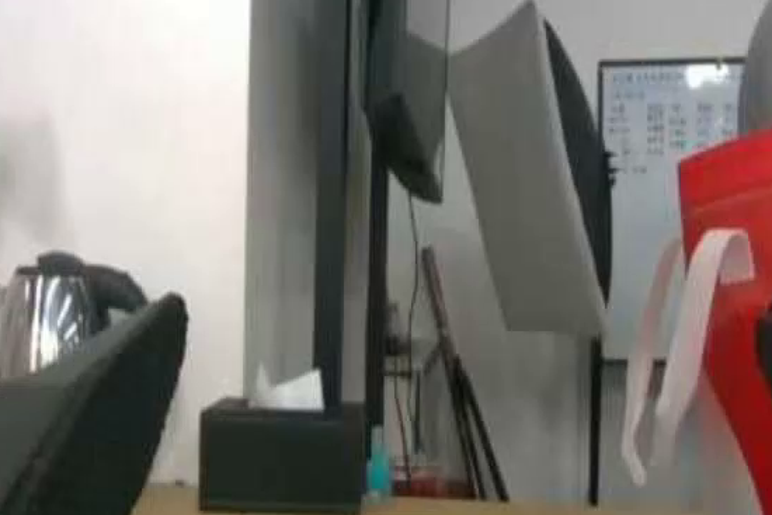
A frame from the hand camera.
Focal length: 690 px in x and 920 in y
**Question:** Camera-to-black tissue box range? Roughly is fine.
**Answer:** The black tissue box sits about 848 millimetres away.

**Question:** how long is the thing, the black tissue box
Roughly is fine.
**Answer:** 200 millimetres or so.

